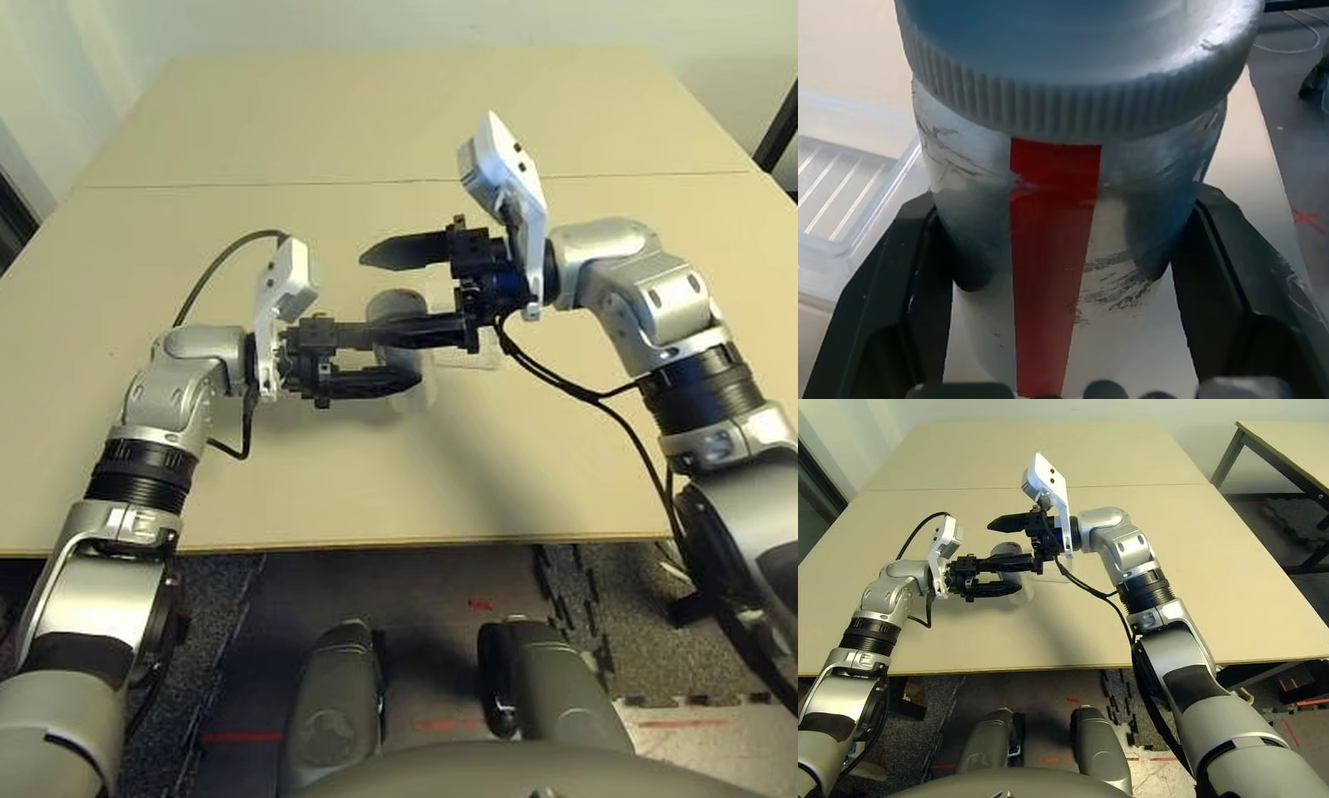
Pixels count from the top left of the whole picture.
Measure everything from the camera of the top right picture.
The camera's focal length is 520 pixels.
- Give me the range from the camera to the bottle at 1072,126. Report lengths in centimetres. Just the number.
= 6.3
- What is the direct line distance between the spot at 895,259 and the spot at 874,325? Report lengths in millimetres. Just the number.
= 16
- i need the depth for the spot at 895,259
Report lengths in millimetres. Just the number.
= 92
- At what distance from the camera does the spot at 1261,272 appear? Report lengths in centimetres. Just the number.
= 8.8
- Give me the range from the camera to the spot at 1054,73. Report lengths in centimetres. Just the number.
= 6.0
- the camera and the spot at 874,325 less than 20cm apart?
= Yes
